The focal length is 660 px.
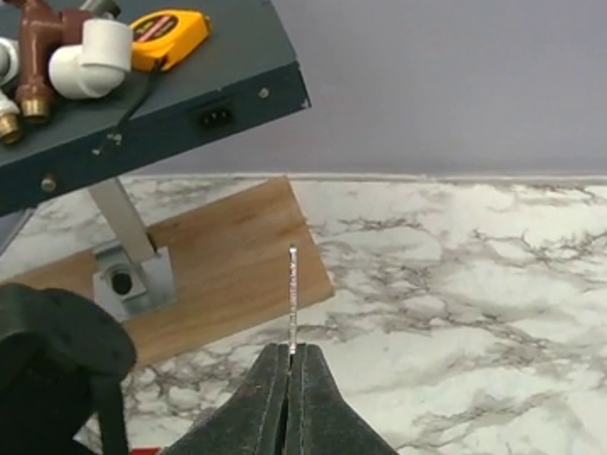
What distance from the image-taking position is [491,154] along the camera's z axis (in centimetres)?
79.3

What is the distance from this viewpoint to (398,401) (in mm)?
609

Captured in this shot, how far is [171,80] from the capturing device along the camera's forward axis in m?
0.500

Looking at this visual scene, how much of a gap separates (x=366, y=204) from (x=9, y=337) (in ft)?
1.930

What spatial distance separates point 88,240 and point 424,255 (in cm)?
45.8

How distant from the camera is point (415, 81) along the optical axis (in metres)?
0.756

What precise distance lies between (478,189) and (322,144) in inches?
8.09

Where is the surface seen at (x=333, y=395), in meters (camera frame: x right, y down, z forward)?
(0.005, 0.028, 0.108)

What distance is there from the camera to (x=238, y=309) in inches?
28.76

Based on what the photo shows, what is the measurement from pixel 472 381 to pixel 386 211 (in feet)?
0.859

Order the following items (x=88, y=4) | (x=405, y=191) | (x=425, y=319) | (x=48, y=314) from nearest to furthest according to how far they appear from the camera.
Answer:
(x=48, y=314) < (x=88, y=4) < (x=425, y=319) < (x=405, y=191)

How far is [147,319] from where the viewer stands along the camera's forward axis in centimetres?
75.4

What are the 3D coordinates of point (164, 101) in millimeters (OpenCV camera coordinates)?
(-99, -89, 483)

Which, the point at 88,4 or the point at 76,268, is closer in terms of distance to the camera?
the point at 88,4

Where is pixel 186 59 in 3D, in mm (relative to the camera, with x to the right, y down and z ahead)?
(-89, -127, 515)

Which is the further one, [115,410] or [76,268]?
[76,268]

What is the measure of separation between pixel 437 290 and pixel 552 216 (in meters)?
0.159

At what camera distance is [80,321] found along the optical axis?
30.8cm

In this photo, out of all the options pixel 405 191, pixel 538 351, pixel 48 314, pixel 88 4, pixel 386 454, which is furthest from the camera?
pixel 405 191

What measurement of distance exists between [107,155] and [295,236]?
33.2cm

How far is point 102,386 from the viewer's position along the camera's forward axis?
293 millimetres

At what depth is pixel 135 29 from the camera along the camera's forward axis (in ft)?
1.728

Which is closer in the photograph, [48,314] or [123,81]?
[48,314]
